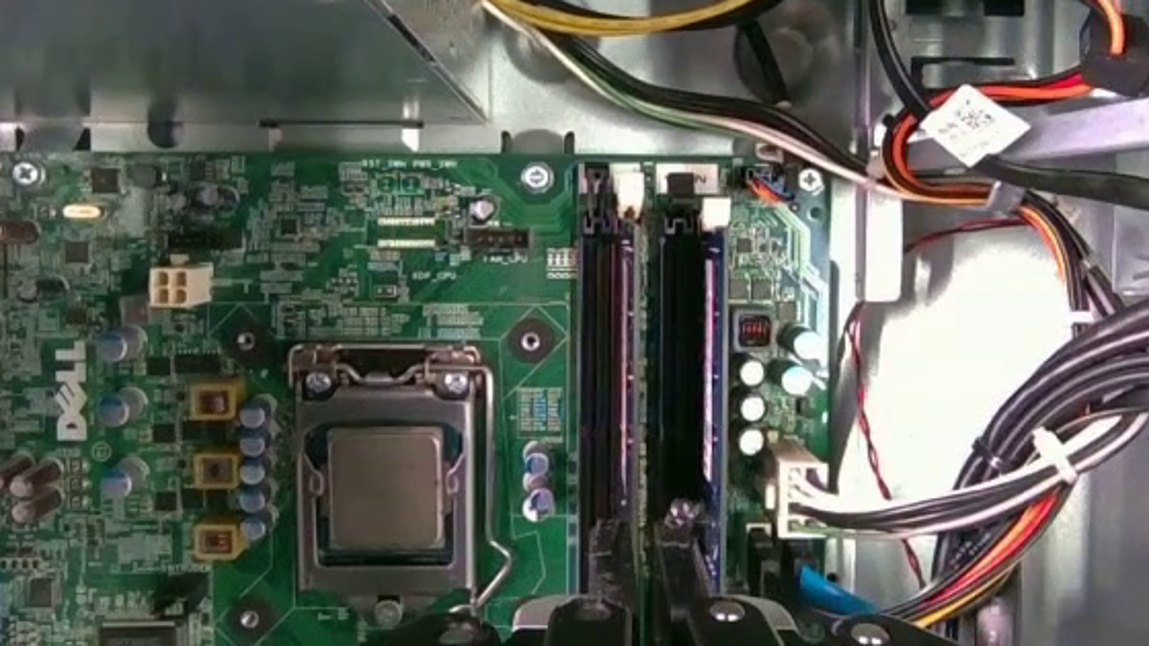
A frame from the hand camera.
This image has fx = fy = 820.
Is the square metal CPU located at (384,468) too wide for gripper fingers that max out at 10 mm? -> Yes.
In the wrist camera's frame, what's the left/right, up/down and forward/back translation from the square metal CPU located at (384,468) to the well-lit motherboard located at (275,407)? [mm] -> Left 30 mm, up 15 mm, forward 4 mm.
